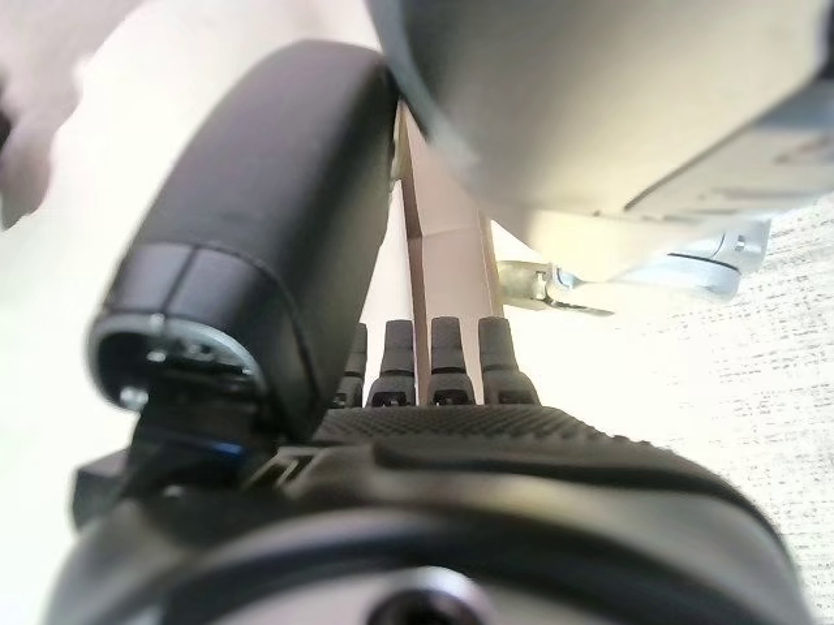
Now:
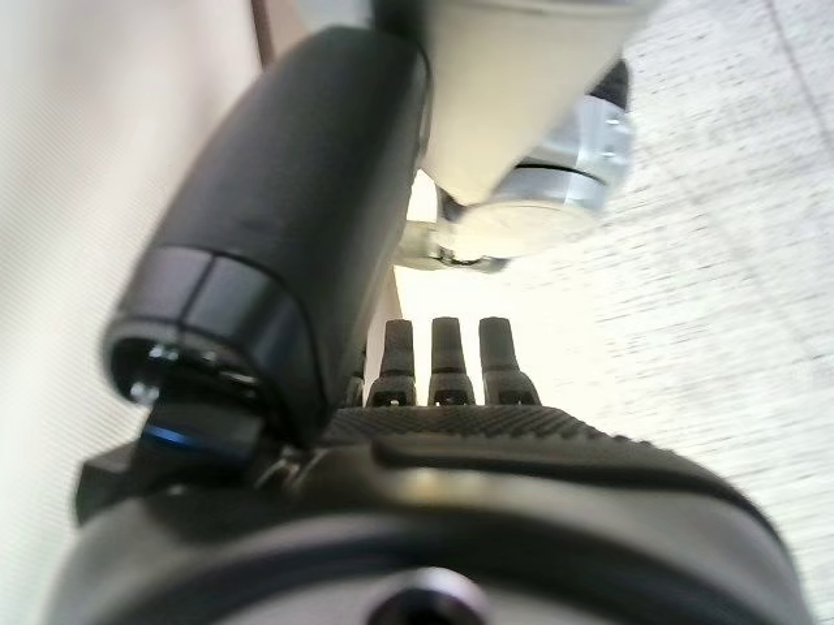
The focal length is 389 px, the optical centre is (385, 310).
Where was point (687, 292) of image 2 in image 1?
[832, 350]
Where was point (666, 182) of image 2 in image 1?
[809, 227]
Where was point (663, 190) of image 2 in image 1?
[806, 236]
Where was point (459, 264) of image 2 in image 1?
[564, 307]
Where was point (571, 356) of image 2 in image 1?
[688, 410]
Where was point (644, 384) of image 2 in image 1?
[774, 449]
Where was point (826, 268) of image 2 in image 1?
out of view
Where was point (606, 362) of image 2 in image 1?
[730, 420]
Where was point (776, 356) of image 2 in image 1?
out of view
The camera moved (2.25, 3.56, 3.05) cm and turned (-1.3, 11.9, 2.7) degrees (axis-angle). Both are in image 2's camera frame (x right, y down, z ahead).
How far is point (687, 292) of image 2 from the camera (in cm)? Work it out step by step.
Match in image 1: (832, 350)
Lens distortion: small
With the camera's turn undone = (832, 350) rotated by (1.3, -11.9, -2.7) degrees = (679, 319)
Disparity in y = 319 − 292 = 27 px
Pixels from centre = 319 − 310 = 9 px
Depth = (focal length × move down − pixels from centre × move ahead) / disparity = (389 × 3.56 − 9 × 3.05) / 27 = (1384.84 − 27.45) / 27 = 1357.39 / 27 = 50.3 cm
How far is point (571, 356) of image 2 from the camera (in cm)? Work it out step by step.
Match in image 1: (688, 410)
Lens distortion: small
With the camera's turn undone = (688, 410) rotated by (1.3, -11.9, -2.7) degrees = (577, 378)
Disparity in y = 378 − 356 = 22 px
Pixels from centre = 378 − 310 = 68 px
Depth = (focal length × move down − pixels from centre × move ahead) / disparity = (389 × 3.56 − 68 × 3.05) / 22 = (1384.84 − 207.4) / 22 = 1177.44 / 22 = 53.5 cm
